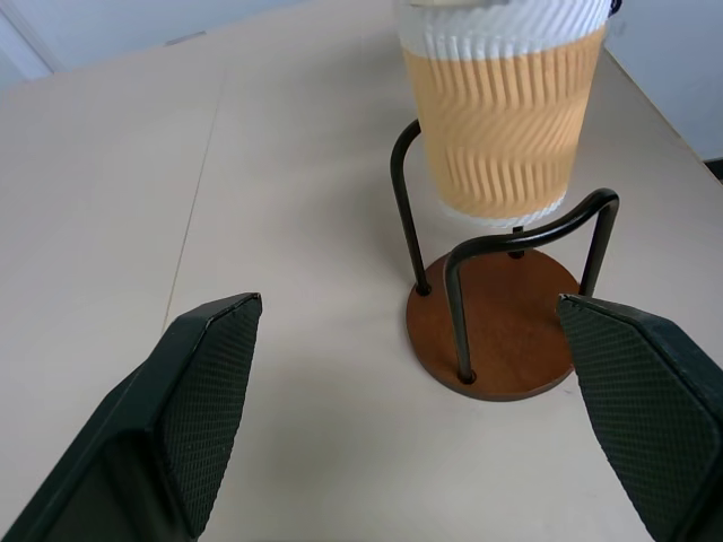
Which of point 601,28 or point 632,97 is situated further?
point 632,97

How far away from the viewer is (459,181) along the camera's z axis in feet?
0.59

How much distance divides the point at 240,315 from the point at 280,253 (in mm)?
258

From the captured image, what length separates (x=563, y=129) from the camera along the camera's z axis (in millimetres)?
154

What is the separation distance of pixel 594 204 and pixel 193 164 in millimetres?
392

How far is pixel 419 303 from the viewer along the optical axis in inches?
11.06

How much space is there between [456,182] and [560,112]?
0.05 meters

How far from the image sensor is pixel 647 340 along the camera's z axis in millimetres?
71

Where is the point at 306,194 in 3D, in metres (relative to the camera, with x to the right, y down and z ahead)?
(-0.047, -0.066, 0.377)

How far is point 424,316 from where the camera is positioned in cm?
27.4

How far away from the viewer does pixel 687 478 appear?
62 millimetres

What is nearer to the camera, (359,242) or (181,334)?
(181,334)

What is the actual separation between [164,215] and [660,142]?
415 millimetres

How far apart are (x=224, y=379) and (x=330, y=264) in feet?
0.81

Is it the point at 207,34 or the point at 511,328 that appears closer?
the point at 511,328

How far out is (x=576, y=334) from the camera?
0.10 m

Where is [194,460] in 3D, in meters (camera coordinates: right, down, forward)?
(-0.026, 0.029, 0.068)

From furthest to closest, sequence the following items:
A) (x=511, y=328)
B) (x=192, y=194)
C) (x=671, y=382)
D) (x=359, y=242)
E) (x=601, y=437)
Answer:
(x=192, y=194)
(x=359, y=242)
(x=511, y=328)
(x=601, y=437)
(x=671, y=382)

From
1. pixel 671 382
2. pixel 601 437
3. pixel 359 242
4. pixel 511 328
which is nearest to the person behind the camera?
pixel 671 382

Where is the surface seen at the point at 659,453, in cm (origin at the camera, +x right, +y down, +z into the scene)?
(4.6, 2.8, 6.8)

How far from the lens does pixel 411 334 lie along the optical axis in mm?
270

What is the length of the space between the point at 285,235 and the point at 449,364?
6.73 inches

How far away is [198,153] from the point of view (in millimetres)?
454
